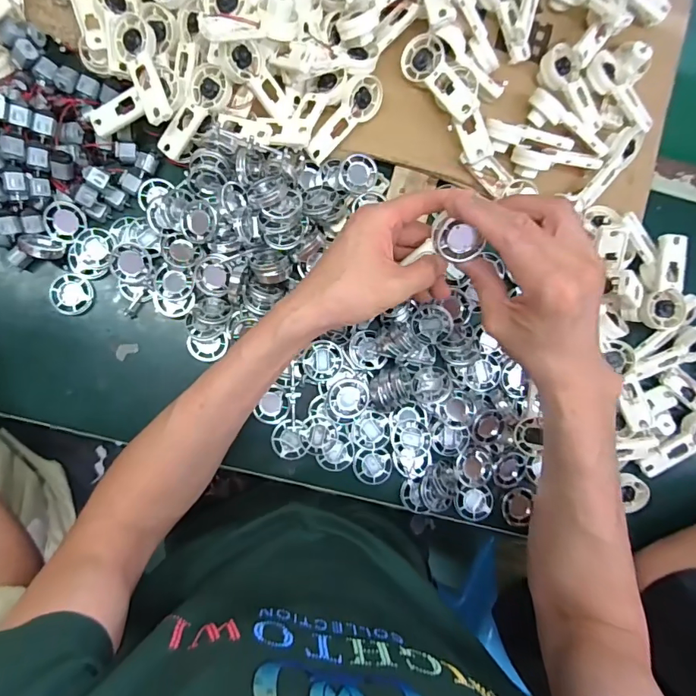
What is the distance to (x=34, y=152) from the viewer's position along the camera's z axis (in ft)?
1.286

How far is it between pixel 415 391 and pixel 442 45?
1.102ft

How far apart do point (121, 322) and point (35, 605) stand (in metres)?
0.256

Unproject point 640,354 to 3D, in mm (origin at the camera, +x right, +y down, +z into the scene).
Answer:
(304, 8, 511)

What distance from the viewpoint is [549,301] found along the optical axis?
314 mm

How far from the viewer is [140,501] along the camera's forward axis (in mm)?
344

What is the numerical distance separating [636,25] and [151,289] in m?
0.599

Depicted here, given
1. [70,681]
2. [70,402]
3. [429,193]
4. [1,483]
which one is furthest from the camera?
[1,483]

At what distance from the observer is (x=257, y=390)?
0.367m

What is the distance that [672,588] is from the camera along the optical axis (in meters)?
0.440

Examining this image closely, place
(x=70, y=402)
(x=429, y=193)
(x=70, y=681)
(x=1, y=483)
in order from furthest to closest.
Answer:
(x=1, y=483), (x=70, y=402), (x=429, y=193), (x=70, y=681)

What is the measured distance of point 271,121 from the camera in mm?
433

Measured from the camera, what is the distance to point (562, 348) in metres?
0.341

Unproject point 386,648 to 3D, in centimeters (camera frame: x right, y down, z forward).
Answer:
(2.5, 20.7, 31.1)

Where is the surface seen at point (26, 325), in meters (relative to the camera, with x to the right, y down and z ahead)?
(-0.328, -0.022, 0.428)

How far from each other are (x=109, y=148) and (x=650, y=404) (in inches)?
23.93

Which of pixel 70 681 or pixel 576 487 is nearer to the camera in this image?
pixel 70 681

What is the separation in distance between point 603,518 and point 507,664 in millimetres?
538

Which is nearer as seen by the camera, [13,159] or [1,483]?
[13,159]

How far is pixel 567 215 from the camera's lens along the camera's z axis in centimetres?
33.9

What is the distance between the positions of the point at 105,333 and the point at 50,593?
23.9cm

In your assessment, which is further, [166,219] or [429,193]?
[166,219]

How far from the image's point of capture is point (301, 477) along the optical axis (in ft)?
1.517
